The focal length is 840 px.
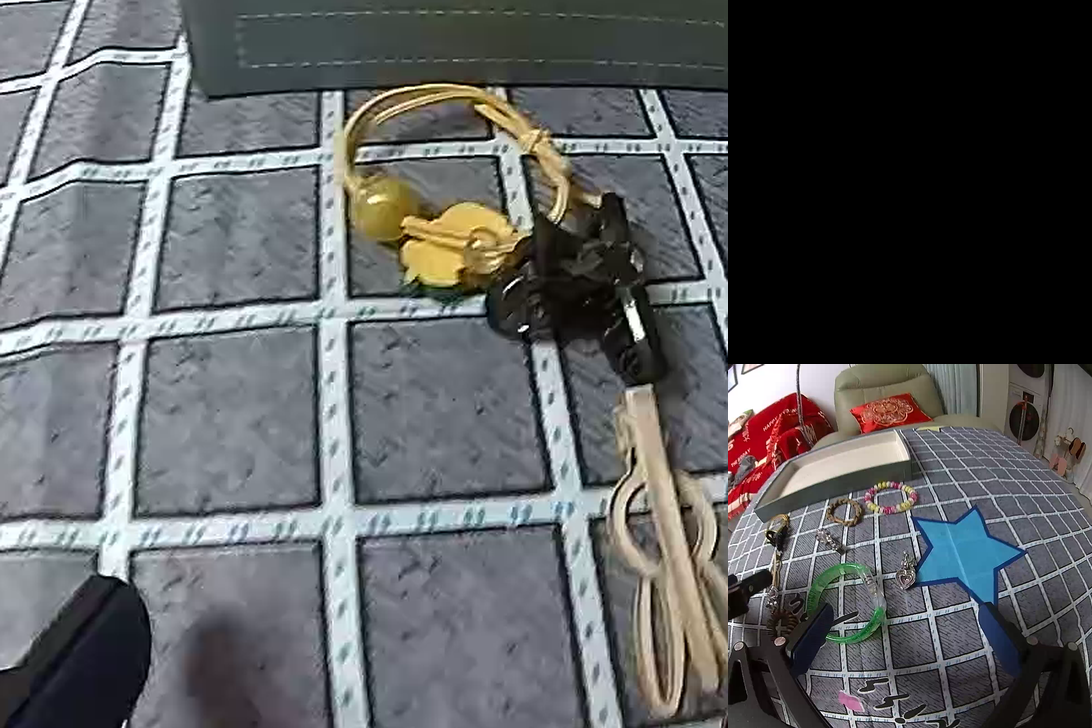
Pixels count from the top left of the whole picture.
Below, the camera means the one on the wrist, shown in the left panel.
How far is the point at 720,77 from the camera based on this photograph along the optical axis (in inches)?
7.48

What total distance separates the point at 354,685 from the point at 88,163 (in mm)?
130

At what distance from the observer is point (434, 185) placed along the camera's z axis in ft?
0.583

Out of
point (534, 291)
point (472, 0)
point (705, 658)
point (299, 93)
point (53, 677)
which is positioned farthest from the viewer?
point (299, 93)

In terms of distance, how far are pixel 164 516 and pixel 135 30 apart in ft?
0.462

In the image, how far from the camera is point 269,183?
0.180 meters

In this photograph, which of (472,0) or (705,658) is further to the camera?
(472,0)

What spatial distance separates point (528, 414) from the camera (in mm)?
148

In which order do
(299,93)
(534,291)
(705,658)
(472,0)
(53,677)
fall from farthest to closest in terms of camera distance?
(299,93) → (472,0) → (534,291) → (705,658) → (53,677)

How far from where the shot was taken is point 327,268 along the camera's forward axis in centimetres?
16.7

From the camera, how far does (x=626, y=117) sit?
0.189 meters

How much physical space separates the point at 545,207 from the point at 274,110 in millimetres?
69

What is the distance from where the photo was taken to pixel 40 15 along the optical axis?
22.2 centimetres

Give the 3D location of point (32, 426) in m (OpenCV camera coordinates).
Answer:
(-0.064, 0.012, 0.152)

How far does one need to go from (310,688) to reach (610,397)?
75mm

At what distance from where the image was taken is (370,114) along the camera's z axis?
0.180 m

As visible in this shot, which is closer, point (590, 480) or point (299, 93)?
point (590, 480)

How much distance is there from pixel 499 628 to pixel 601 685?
0.74 inches

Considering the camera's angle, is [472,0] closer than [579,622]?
No

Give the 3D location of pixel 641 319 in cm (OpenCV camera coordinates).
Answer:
(4.9, -0.8, 14.3)

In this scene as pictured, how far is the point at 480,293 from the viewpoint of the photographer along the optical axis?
163 millimetres

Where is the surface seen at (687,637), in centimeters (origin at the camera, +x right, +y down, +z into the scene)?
(5.2, 4.5, 12.4)
